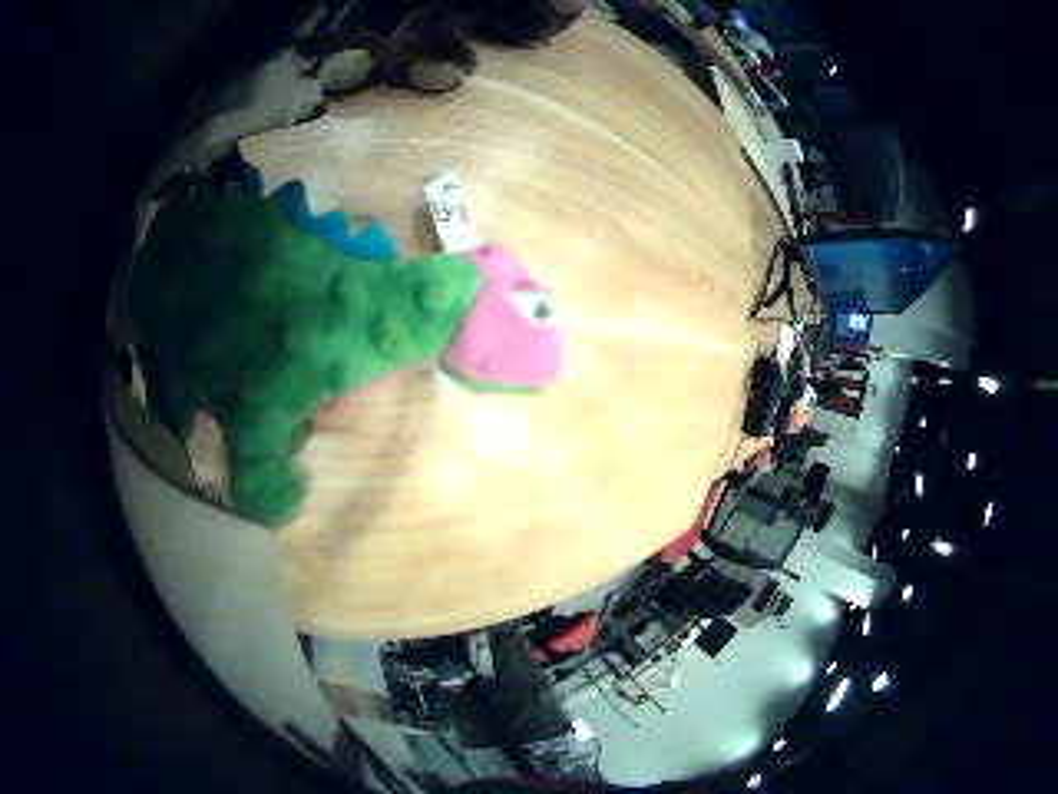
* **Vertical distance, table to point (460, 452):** 0 inches.
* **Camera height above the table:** 6 inches.
